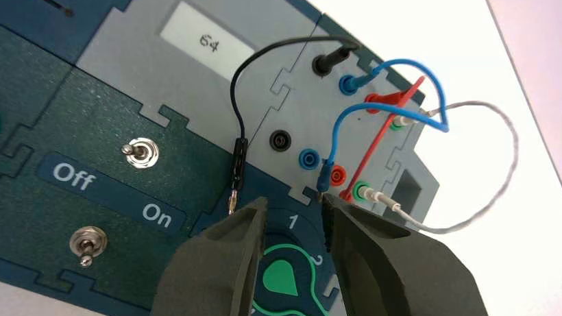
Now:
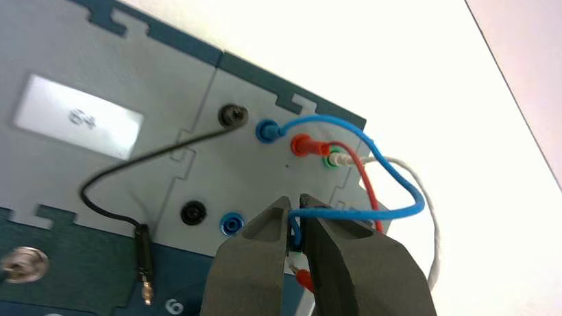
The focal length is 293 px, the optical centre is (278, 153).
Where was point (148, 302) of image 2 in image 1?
[230, 212]
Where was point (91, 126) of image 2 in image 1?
[213, 49]
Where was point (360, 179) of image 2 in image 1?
[414, 146]
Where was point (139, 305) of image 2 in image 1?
[221, 214]
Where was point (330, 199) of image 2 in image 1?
[389, 158]
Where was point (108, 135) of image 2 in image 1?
[224, 60]
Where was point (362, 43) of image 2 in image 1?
[413, 47]
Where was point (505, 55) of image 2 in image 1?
[532, 81]
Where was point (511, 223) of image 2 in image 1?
[530, 240]
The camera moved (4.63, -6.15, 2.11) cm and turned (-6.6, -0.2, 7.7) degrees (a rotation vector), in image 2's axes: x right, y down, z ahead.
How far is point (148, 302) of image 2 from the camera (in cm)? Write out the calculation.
Same point in image 1: (230, 212)
Lens distortion: small
Corrected for the turn = (230, 212) rotated by (6.6, 0.2, -7.7) degrees = (238, 183)
Disparity in y = 183 - 302 = -119 px
Pixels from centre = 183 - 153 = 30 px
Depth = (focal length * move down - pixels from centre * move ahead) / disparity = (293 * (-6.15) - 30 * 2.11) / (-119) = (-1801.95 - 63.3) / (-119) = -1865.25 / (-119) = 15.7 cm
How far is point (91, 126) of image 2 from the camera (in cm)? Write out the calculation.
Same point in image 1: (213, 49)
Lens distortion: small
Corrected for the turn = (213, 49) rotated by (6.6, 0.2, -7.7) degrees = (195, 20)
Disparity in y = 20 - 126 = -106 px
Pixels from centre = 20 - 153 = -133 px
Depth = (focal length * move down - pixels from centre * move ahead) / disparity = (293 * (-6.15) - (-133) * 2.11) / (-106) = (-1801.95 - (-280.63)) / (-106) = -1521.32 / (-106) = 14.4 cm
